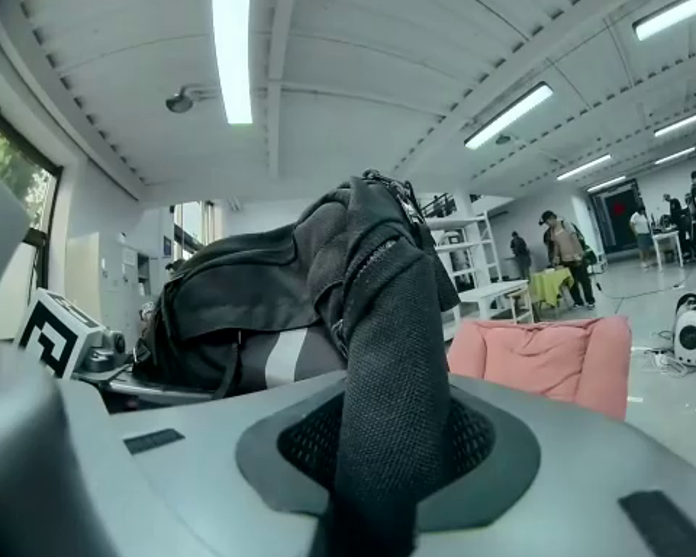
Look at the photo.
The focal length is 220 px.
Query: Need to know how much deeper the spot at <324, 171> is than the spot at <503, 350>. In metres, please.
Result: 2.50 meters
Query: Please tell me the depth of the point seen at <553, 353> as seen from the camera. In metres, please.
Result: 0.47 meters
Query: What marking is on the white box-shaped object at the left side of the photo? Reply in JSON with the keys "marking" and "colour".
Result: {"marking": "blocky square pattern, like a fiducial marker", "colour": "black on white"}
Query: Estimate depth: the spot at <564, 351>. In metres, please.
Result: 0.44 meters
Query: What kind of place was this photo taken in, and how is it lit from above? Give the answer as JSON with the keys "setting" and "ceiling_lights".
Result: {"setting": "large indoor room like a workshop or lab", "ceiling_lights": "long bright strip lights"}
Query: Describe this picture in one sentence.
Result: A black bag with a wide strap fills the middle of a wide-angle view of a large indoor room, with a pink padded item to its right and several people standing in the background.
